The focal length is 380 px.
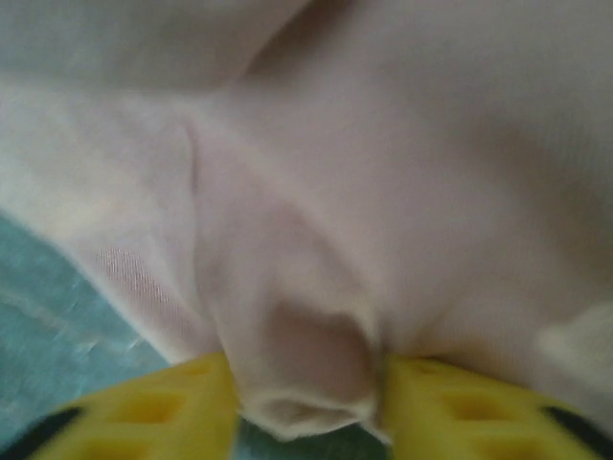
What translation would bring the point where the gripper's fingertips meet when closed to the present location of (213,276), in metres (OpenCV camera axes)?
(-0.025, -0.022, 0.003)

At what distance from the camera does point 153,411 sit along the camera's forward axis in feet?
0.23

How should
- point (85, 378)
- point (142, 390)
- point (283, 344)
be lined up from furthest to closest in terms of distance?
point (85, 378) > point (283, 344) > point (142, 390)

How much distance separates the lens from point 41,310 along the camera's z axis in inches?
4.64

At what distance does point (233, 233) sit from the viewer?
0.314 ft

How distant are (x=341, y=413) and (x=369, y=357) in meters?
0.02

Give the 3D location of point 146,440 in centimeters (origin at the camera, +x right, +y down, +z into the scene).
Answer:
(-2.6, 3.3, 5.8)

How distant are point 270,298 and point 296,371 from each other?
0.02 m

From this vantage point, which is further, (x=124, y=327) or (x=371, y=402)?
(x=124, y=327)

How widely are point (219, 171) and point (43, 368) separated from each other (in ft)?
0.28

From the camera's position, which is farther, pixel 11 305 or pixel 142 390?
pixel 11 305

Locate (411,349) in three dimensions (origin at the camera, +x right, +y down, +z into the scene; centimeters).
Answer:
(2.4, 2.9, 8.7)

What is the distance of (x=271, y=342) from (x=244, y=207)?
0.113 ft

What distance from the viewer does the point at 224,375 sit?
0.261ft

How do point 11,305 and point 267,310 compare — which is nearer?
point 267,310

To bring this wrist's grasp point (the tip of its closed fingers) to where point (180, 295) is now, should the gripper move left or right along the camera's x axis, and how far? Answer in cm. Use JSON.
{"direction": "left", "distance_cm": 3.5}

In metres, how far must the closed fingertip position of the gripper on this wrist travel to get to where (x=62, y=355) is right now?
0.08

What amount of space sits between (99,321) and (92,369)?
0.58 inches

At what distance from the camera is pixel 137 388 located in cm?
7.1

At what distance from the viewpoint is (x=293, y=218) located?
0.310 feet

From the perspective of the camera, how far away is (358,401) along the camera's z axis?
0.09 meters

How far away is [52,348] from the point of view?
0.12m

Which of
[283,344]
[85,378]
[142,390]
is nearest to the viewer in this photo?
[142,390]

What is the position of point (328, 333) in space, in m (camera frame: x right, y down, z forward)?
(0.004, 0.026, 0.092)

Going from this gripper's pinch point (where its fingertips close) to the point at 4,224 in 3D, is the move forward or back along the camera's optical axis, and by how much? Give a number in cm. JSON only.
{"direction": "forward", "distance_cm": 2.9}

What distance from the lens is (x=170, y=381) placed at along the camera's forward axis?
0.07 metres
